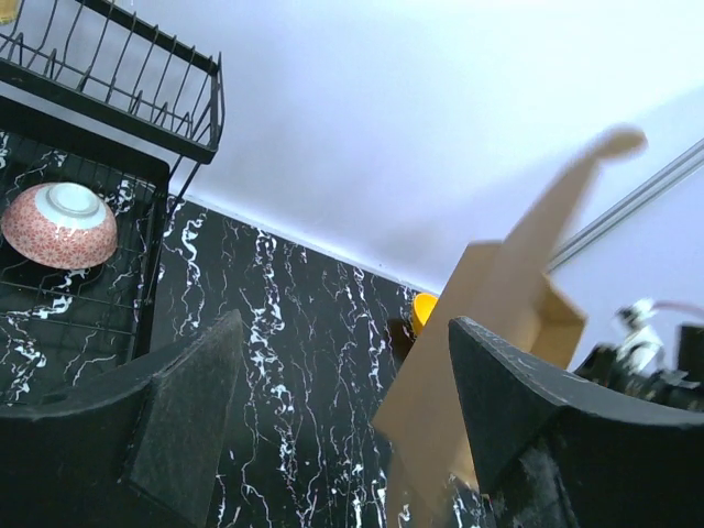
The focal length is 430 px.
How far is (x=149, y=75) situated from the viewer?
588mm

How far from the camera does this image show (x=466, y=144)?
0.757 metres

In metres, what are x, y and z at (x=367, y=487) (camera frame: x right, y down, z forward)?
(0.019, 0.296, 0.575)

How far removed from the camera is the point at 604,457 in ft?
0.182

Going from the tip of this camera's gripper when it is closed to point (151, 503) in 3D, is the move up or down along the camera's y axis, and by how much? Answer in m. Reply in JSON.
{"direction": "down", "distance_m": 0.027}

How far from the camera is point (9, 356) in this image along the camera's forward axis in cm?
41.9

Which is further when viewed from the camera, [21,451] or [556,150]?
[556,150]

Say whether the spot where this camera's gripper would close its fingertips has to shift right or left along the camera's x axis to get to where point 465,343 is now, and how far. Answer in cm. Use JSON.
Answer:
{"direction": "right", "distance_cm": 3.5}

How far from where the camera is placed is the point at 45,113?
0.540m

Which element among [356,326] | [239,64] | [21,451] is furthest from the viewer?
[356,326]

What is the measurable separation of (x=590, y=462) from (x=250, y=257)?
694mm

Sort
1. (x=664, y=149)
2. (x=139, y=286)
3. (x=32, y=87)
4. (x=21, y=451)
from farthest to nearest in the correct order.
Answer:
(x=664, y=149) → (x=139, y=286) → (x=32, y=87) → (x=21, y=451)

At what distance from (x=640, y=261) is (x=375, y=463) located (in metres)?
0.682

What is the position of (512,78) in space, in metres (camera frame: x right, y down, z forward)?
(0.252, -0.301, 0.677)

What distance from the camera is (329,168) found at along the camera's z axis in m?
0.747

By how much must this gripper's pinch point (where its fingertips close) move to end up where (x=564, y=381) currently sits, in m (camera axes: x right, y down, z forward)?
(0.044, 0.003, -0.064)

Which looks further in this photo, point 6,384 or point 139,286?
point 139,286

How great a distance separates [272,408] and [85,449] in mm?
528

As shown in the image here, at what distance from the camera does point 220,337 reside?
0.406 ft

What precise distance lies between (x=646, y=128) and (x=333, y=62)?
60.4 cm

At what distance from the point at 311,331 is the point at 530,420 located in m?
0.633

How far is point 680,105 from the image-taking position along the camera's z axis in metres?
0.764

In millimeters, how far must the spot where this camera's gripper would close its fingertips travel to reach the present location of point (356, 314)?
655

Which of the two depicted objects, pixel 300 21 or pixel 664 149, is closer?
pixel 300 21

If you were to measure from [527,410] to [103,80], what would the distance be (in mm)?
690

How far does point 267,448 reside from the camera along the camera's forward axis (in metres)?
0.525

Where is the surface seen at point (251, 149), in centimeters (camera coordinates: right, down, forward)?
(-16.6, -19.3, 69.4)
